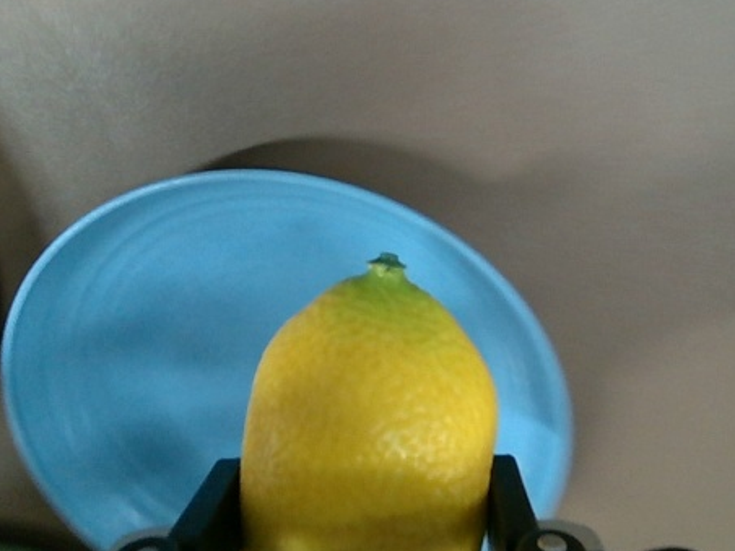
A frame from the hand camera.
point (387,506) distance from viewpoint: 13.4 centimeters
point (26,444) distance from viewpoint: 24.7 centimeters
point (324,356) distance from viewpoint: 14.3 centimeters
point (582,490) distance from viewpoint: 25.2 centimeters
